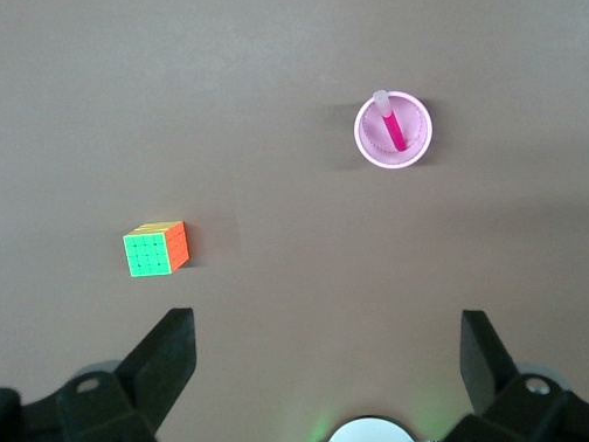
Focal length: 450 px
[request] How far forward until the jaws are level with the magenta-pink marker @ (390,125) (cm)?
[reply] 40.3 cm.
[request] Lining up with the magenta-pink marker @ (390,125) — what's the left/right and up/down move for the gripper (cm)?
[reply] Right 5.2 cm / up 7.9 cm.
[request] In which direction and by how much should the end effector translate sideways to align with the pale pink cup @ (415,146) (cm)?
[reply] Right 8.5 cm.
[request] What is the depth gap between the gripper fingertips and the pale pink cup @ (415,146), along the approach direction only (cm)?
[reply] 42.3 cm.
[request] In this camera frame, is the pale pink cup @ (415,146) above or below where the gripper is pointing, i.e. should it move up or down?
[reply] Up.
